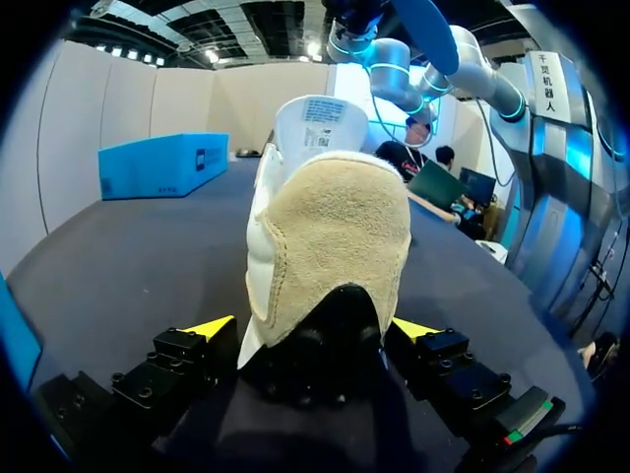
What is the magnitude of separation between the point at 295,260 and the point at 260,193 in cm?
6.9

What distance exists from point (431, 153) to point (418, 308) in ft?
7.631

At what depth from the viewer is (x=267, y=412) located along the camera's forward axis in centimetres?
8.5

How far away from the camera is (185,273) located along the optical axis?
0.180 meters

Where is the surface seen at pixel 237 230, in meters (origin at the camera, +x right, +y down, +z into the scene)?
(-0.105, -0.016, 0.278)

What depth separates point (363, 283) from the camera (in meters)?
0.066

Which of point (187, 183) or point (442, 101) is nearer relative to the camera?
point (187, 183)

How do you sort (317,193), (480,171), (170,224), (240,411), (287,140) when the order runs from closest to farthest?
(317,193) → (240,411) → (287,140) → (170,224) → (480,171)

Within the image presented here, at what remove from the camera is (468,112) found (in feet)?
5.748

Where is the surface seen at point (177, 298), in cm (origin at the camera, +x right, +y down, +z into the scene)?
(-11.7, 4.9, 14.9)

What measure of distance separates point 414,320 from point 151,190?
0.538 m

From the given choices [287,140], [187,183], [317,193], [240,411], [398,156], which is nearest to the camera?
[317,193]

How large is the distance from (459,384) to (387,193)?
0.067 metres

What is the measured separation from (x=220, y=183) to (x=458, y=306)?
1.873 feet

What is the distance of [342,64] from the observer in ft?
5.130

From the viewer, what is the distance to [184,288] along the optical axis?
161 mm

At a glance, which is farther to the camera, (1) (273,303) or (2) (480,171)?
(2) (480,171)

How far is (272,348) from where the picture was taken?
3.14 inches

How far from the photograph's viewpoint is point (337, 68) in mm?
1615

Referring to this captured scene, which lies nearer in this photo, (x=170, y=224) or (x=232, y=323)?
(x=232, y=323)

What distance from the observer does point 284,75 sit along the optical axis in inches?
73.45

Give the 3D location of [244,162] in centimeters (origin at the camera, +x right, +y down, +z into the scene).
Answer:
(-33.0, -38.4, 92.2)

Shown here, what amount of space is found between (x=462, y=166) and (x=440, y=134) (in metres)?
0.553
